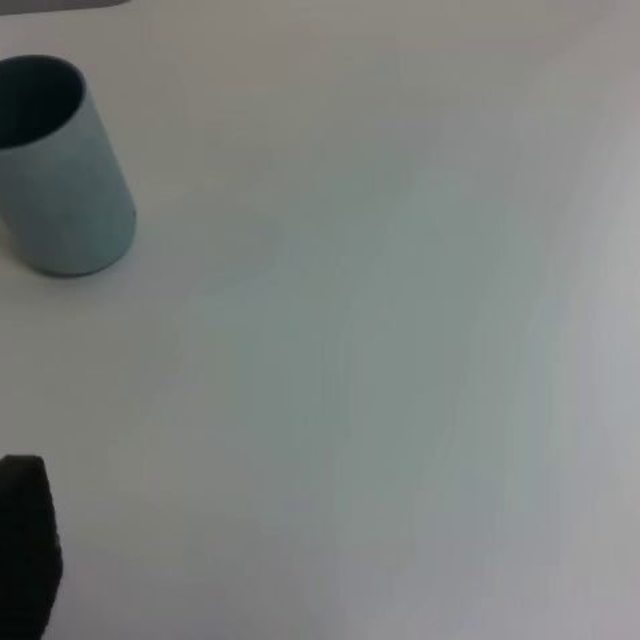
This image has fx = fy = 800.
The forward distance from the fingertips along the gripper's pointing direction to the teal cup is 336 millimeters.
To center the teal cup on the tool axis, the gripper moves 186 millimeters left and 6 millimeters up.
